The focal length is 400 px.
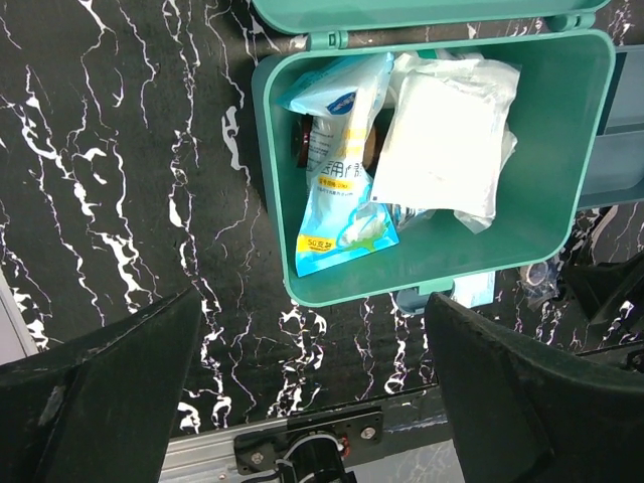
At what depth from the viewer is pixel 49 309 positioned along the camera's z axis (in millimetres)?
358

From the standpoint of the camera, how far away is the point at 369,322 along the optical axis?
0.45m

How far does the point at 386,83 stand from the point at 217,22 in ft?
0.43

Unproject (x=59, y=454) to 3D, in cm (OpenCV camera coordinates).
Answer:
(-4.5, 3.7, 6.9)

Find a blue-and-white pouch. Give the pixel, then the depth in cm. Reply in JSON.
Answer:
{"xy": [342, 171], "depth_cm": 26.1}

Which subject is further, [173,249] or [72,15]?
[173,249]

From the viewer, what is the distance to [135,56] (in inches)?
11.23

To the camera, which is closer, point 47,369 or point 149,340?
point 47,369

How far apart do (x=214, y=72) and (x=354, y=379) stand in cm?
37.7

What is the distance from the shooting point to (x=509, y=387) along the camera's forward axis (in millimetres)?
82

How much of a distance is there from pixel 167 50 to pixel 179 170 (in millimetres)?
91

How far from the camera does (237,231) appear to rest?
1.201ft

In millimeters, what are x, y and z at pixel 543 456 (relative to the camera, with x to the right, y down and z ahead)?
(42, 38, 71)

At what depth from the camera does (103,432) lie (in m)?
0.08

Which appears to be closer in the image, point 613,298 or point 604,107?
point 604,107

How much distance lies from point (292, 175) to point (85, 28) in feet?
0.60

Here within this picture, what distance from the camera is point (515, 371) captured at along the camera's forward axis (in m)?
0.08

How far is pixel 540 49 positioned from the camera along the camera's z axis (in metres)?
0.27
